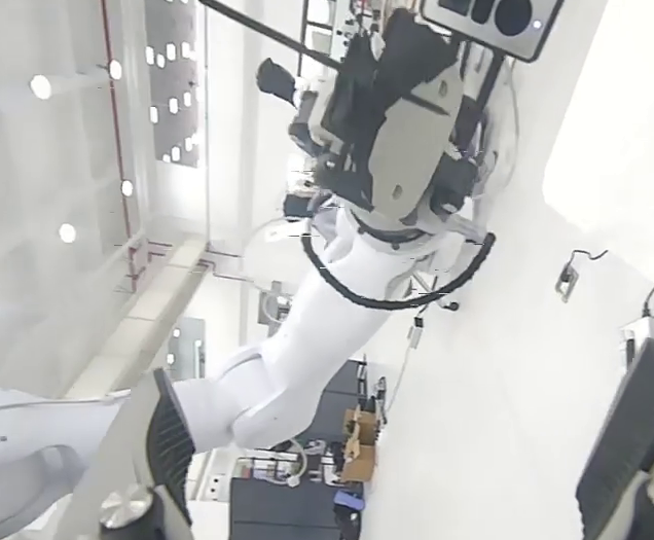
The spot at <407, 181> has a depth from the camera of 17.4 cm.
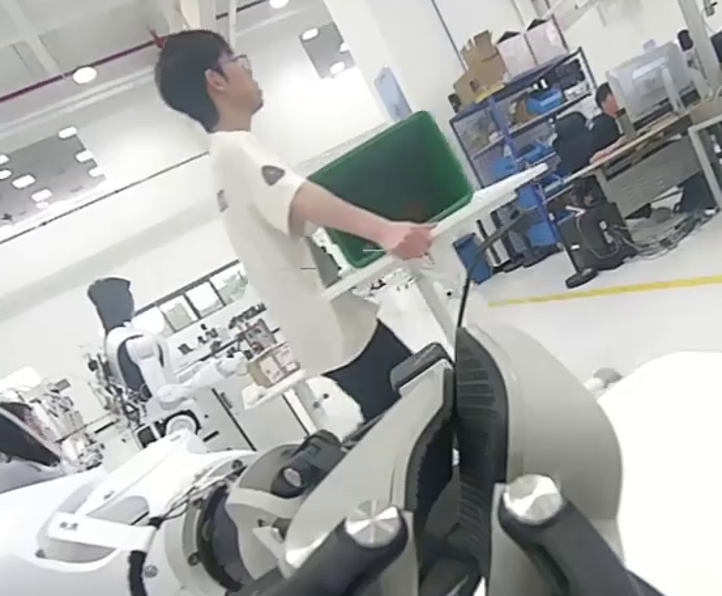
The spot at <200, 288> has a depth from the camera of 660.5 cm.
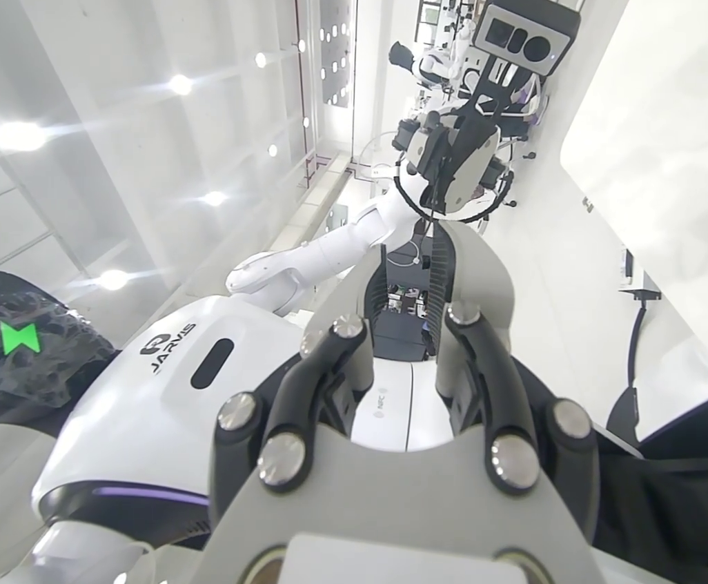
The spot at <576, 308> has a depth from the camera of 153.8 cm.
